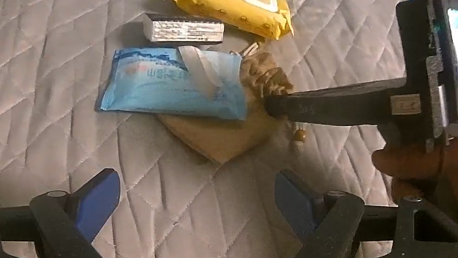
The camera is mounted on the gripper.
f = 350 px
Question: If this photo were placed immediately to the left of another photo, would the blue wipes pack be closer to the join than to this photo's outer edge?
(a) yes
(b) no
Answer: (b) no

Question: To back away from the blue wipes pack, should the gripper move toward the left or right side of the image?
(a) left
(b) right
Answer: (b) right

